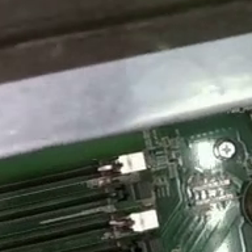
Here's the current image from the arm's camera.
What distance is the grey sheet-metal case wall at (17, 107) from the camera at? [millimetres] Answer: 48 mm.
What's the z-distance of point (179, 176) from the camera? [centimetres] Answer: About 20.5 cm.
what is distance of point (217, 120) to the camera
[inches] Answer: About 8.3 in from the camera.
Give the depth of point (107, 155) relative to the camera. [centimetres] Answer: About 19.8 cm.
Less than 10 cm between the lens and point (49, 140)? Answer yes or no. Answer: yes
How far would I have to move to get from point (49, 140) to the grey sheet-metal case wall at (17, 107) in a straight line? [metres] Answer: 0.004 m
